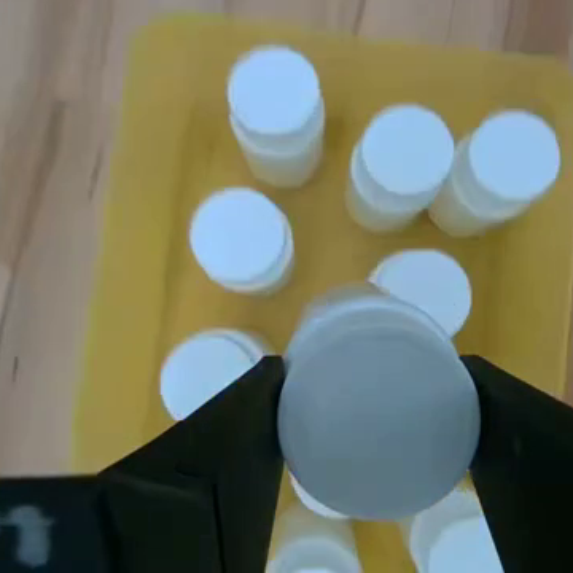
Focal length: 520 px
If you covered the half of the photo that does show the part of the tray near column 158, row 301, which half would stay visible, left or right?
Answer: Right
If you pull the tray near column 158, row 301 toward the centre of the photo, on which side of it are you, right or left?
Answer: Right
